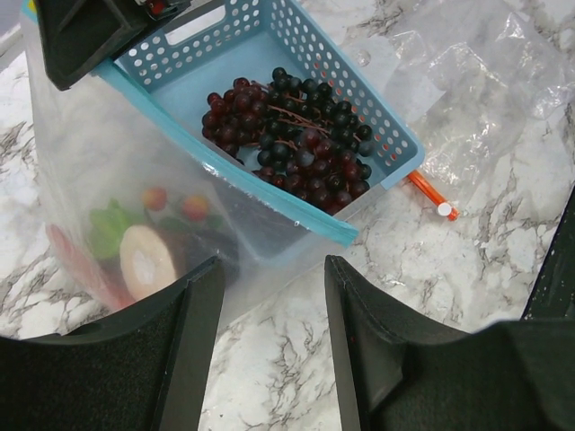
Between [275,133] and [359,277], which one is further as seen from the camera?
[275,133]

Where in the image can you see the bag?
(117, 180)

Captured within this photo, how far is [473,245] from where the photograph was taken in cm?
42.9

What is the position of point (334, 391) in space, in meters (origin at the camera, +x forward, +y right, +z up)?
(0.375, 0.047, -0.183)

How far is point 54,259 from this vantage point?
1.270ft

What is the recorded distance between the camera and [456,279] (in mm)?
416

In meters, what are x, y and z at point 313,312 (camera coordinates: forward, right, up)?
(0.394, 0.025, -0.103)

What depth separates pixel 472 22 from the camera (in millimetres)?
521

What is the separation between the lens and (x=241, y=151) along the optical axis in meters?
0.426

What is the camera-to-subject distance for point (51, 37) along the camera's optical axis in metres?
0.202

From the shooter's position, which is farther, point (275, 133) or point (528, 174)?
point (528, 174)

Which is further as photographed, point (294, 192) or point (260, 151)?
point (260, 151)

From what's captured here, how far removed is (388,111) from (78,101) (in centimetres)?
28.9

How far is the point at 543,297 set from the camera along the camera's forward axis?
0.418 meters

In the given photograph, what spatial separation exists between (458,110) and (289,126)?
241 millimetres

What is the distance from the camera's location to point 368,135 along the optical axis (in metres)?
0.411

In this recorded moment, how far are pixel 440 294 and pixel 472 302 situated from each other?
0.039 m

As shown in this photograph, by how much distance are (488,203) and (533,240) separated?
2.77 inches
